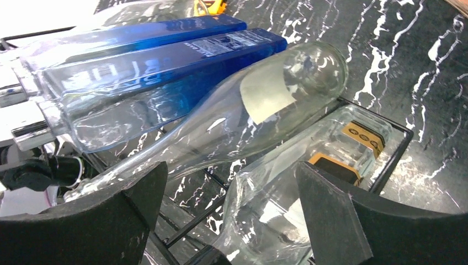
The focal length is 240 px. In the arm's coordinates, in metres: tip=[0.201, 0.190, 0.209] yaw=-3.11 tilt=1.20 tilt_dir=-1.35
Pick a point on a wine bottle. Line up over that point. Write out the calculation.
Wine bottle: pixel (269, 97)
Going straight down, the gripper lands at: (298, 185)
Offset right in the picture ≈ 0.006 m (measured in the arm's xy plane; from this camera angle, the point appears left of the landing spot)
Offset up in the picture ≈ 0.072 m
Picture right, in the arm's axes = (cos(yaw), sin(yaw)) = (cos(-3.11), sin(-3.11)) = (-1.000, -0.032)
Picture up, in the arm's axes = (-sin(yaw), cos(yaw)) = (0.032, -1.000)
Move = offset right × picture right + offset up × picture up = 0.006 × (-1.000, -0.032) + 0.072 × (0.032, -1.000) = (-0.004, -0.072) m
Goal = tip + move = (0.201, 0.190) + (-0.004, -0.072) = (0.197, 0.118) m
Length of the move = √((-0.004)² + (-0.072)²) = 0.072 m
Lined up before the move (within 0.02 m)? 0.072 ≥ 0.02, so no
